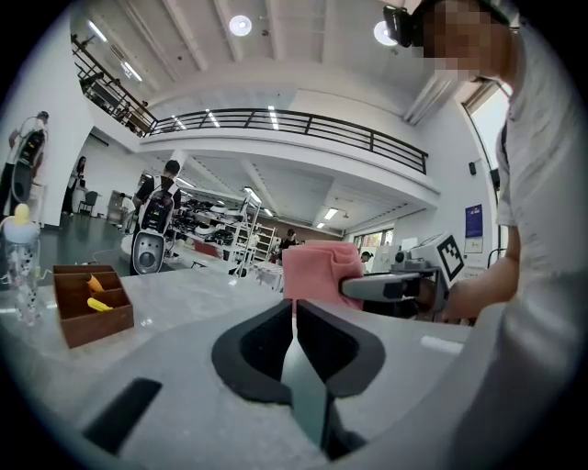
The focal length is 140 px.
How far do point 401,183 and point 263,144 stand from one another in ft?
8.121

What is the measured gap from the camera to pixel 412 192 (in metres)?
1.917

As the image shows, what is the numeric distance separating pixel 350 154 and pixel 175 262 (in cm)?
401.2

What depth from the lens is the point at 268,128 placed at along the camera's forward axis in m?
2.473

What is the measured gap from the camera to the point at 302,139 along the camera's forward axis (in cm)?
206.5

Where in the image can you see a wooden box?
(96, 326)

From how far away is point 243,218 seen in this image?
7.324ft

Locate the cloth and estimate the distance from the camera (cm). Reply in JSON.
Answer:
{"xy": [316, 273], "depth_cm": 17.4}

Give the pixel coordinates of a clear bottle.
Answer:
[19, 262]

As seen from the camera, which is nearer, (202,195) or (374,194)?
(202,195)

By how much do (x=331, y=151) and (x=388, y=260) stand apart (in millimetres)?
2471

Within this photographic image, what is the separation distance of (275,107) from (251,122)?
0.767 meters

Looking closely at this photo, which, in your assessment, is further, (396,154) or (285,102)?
(285,102)

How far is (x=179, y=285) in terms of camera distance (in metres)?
0.543

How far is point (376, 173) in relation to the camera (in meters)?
1.986

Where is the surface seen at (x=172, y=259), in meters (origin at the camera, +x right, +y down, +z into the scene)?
(-2.768, 0.671, 2.545)

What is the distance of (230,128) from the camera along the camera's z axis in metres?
2.230

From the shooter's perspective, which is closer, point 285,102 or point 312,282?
point 312,282

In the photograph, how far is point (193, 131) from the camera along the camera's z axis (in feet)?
7.618

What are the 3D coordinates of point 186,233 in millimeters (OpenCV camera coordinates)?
(-1985, 66, 2220)
